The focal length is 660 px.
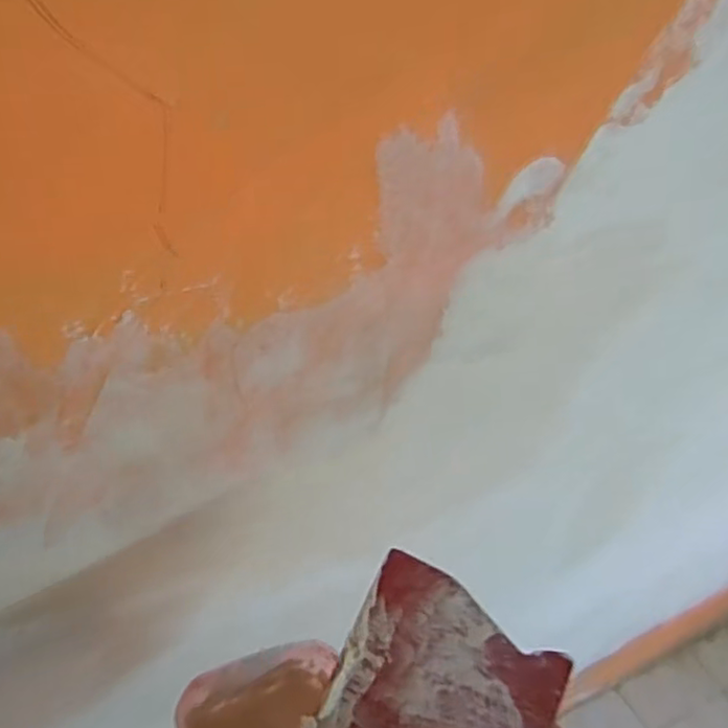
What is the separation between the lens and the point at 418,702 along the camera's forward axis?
324mm

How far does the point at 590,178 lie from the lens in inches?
14.20

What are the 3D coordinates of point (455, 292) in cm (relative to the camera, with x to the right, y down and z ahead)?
(4.7, -3.8, 36.8)

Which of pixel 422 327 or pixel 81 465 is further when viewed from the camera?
pixel 422 327

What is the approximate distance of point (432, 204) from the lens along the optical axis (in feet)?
1.03

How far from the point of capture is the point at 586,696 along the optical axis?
198.5 centimetres

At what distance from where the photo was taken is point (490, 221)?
0.34 metres

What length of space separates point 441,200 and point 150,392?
6.41 inches

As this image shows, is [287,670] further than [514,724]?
Yes

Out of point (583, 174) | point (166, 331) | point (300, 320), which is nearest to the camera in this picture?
point (166, 331)

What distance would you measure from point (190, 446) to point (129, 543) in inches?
3.27

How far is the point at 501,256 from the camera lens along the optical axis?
36.9cm

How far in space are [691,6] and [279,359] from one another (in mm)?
238

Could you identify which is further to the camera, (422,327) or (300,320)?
(422,327)

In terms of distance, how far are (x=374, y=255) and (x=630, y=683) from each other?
7.271 feet

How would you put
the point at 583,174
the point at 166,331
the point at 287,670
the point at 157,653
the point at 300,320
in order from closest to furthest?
the point at 166,331, the point at 300,320, the point at 583,174, the point at 287,670, the point at 157,653

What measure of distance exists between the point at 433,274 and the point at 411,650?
0.19 metres

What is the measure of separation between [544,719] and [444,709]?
0.162 feet

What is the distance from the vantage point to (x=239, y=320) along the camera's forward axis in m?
0.30

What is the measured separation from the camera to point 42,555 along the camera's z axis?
13.39 inches

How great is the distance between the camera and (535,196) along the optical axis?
13.73 inches

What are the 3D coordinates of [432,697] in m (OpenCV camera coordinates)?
(0.033, 0.166, 0.326)

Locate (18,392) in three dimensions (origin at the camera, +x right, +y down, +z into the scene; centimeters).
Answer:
(-14.5, 1.2, 26.1)
